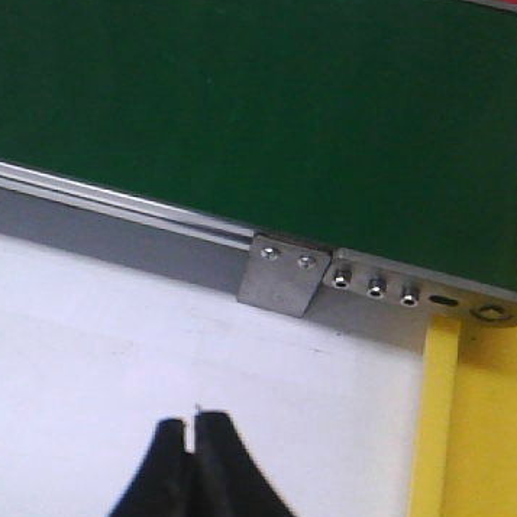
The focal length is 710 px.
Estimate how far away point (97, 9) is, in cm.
33.8
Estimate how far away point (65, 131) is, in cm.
31.0
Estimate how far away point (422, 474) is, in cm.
30.0
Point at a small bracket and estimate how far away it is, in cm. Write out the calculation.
Position in the image: (283, 278)
Edges: (246, 267), (319, 286)
Size in pixels = √((319 − 246)² + (286 − 267)²) = 75 px
True size ≈ 3.3 cm
Distance from the camera = focal length × true size ÷ size in pixels = 710 × 3.3 ÷ 75 = 31.2 cm
